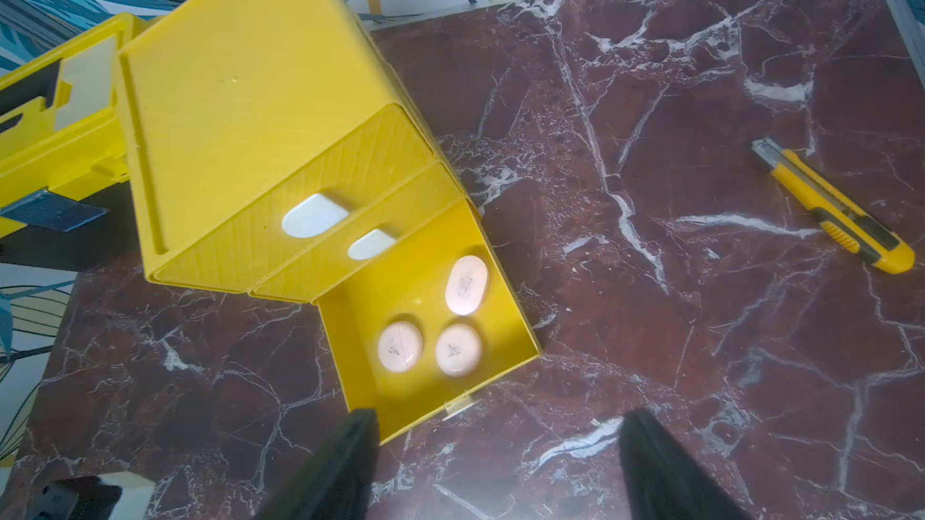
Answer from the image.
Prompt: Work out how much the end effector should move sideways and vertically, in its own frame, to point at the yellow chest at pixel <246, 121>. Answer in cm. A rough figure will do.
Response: 17 cm left, 4 cm up

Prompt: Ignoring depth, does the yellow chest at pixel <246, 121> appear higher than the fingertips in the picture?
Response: Yes

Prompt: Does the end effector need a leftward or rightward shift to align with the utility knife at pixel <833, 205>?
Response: Right

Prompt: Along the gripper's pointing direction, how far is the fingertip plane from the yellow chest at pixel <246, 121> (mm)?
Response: 182 mm

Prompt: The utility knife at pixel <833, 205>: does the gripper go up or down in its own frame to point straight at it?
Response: Down

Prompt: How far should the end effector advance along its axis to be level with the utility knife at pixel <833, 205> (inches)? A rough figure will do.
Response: 10 in

